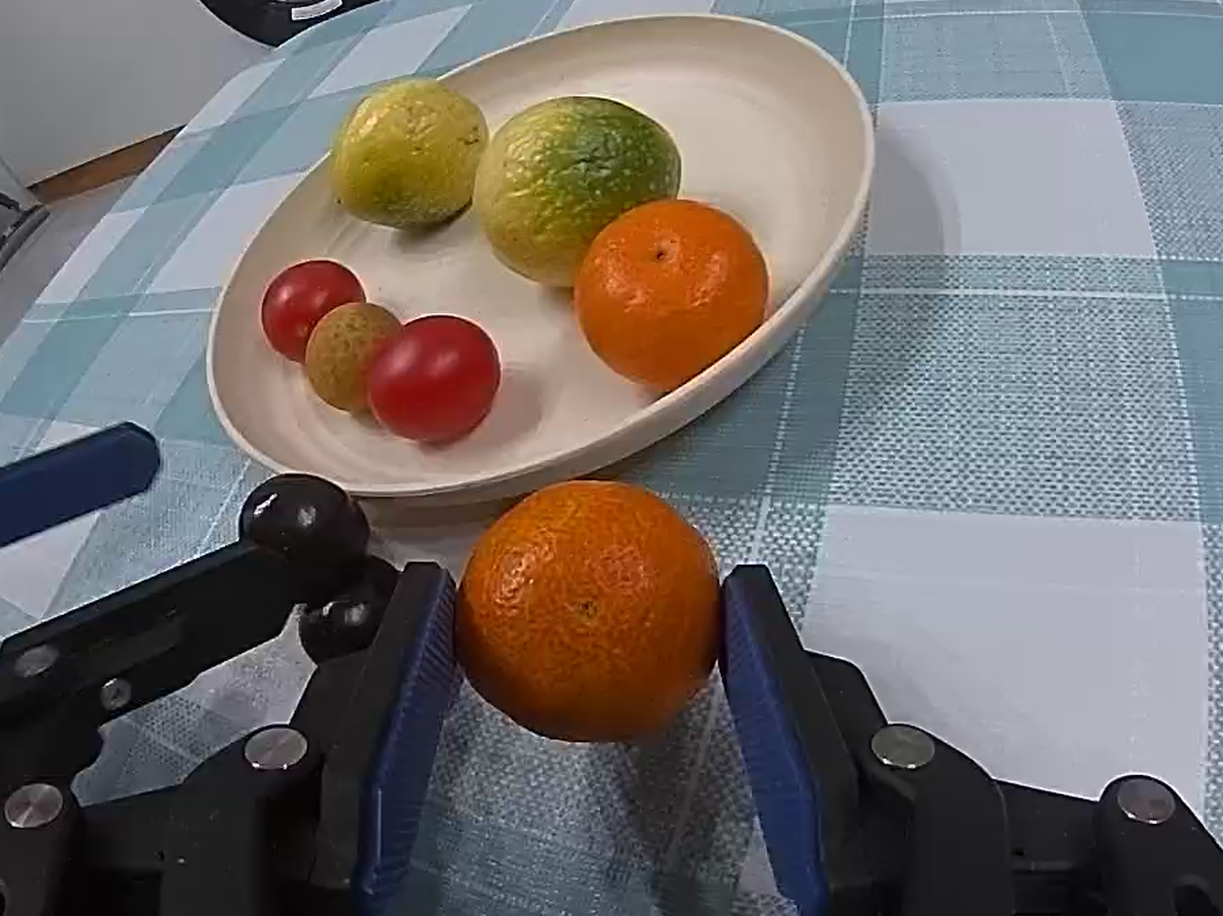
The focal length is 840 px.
- width across the tomato located at (436, 377) (metres): 0.029
- d(the orange located at (587, 604), the tomato located at (436, 377)) (metres): 0.089
